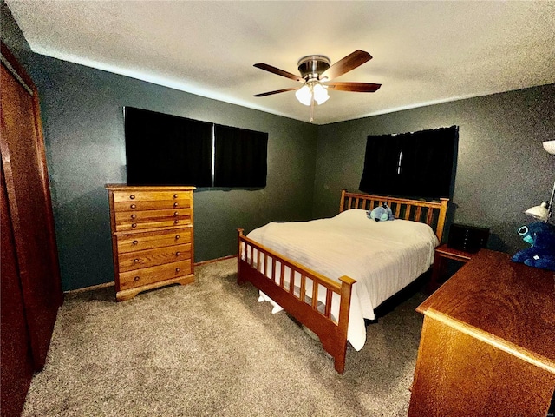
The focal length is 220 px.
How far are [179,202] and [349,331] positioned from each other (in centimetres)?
217

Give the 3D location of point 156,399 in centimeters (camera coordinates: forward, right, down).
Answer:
(139, -76, 119)

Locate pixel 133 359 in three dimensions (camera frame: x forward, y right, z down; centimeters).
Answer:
(168, -109, 114)

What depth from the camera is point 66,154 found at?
2.34m

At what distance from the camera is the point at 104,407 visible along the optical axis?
1.33 meters

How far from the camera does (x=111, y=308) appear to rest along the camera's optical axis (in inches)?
89.0

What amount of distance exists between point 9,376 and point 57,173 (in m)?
1.91

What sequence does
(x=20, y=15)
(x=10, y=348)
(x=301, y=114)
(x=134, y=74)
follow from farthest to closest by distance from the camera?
1. (x=301, y=114)
2. (x=134, y=74)
3. (x=20, y=15)
4. (x=10, y=348)

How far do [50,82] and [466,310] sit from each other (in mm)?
3747

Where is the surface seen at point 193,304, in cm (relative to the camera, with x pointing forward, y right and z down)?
(240, -90, 103)

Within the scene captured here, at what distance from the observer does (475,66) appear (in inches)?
78.8

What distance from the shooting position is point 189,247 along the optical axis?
9.05 feet

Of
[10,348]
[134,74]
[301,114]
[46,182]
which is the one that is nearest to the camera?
[10,348]

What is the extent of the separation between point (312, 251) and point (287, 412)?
1.13 metres

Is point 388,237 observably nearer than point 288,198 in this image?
Yes

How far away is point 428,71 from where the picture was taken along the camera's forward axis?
7.07 ft

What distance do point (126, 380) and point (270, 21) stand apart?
2.62 meters

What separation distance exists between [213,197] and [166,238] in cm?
105

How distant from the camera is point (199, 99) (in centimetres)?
311

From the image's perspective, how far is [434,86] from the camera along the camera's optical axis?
2.50 meters

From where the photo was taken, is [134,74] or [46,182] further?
[134,74]

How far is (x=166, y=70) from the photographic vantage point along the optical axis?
94.1 inches

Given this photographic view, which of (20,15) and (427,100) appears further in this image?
(427,100)
